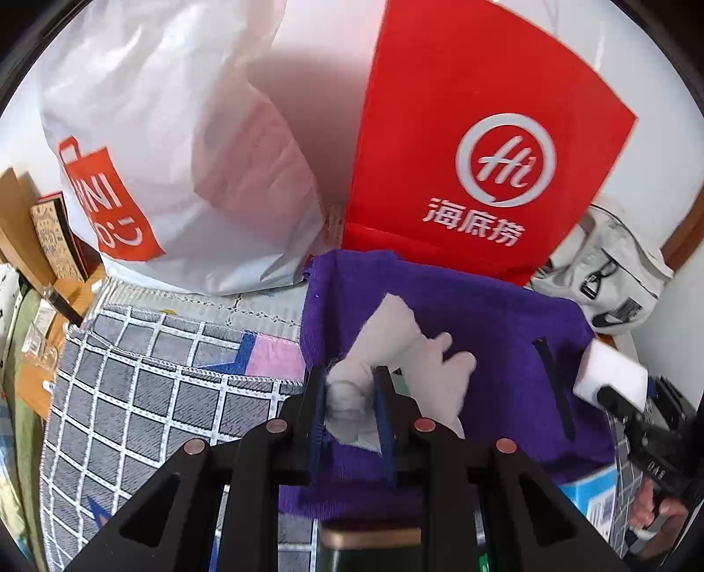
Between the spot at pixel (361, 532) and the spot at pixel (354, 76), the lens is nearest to the spot at pixel (361, 532).
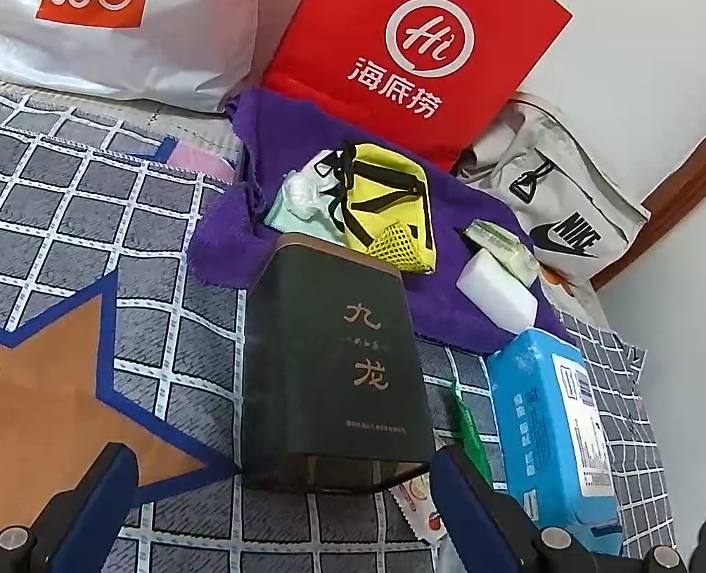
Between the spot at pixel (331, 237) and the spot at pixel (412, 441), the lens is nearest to the spot at pixel (412, 441).
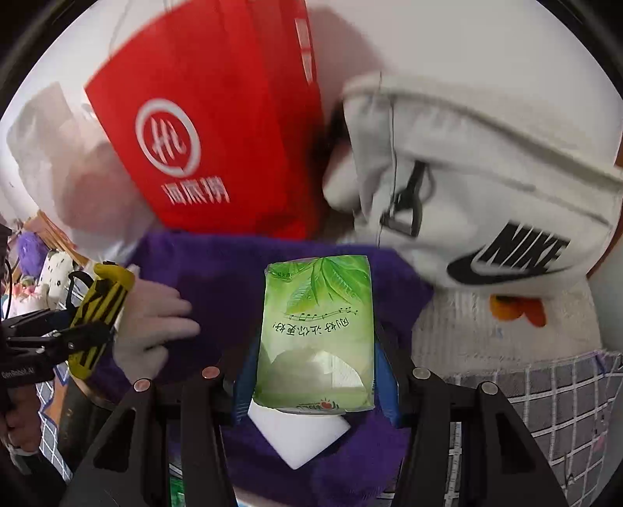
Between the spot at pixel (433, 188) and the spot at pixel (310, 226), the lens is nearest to the spot at pixel (433, 188).
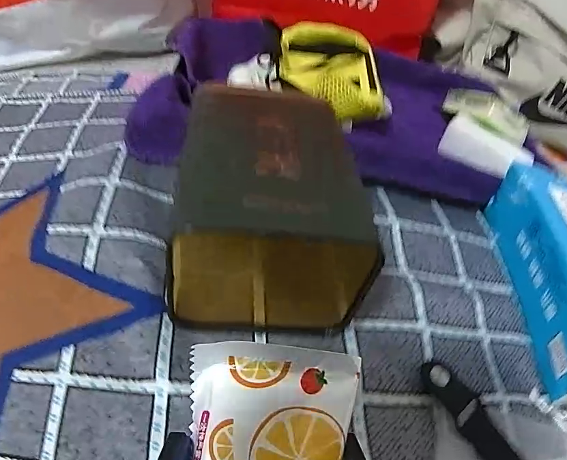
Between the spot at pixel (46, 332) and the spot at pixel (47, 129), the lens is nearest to the spot at pixel (46, 332).
